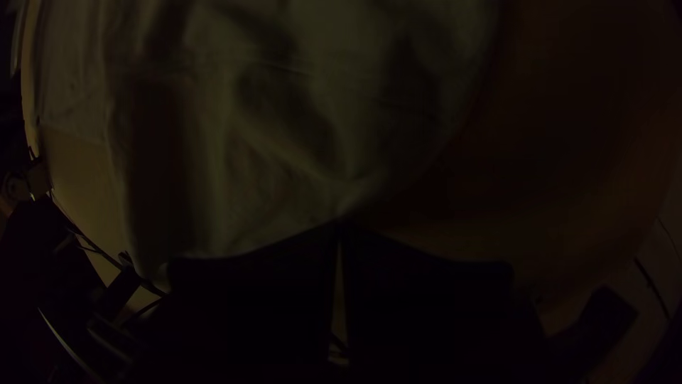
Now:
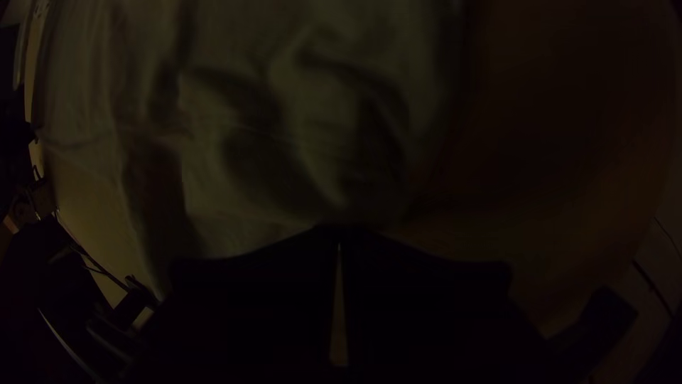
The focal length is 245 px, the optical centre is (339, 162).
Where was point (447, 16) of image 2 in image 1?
out of view
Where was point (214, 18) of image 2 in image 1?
out of view
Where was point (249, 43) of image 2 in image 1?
out of view
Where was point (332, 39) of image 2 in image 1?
out of view
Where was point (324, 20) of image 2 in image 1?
out of view
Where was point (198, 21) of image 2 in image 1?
out of view
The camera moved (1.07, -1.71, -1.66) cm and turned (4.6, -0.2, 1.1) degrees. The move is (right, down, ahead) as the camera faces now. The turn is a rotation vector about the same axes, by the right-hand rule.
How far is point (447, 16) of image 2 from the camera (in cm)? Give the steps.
Same point in image 1: out of view, so can't triangulate
Estimated depth ≈ 6.4 cm
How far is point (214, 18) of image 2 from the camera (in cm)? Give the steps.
Same point in image 1: out of view, so can't triangulate
Estimated depth ≈ 7.6 cm
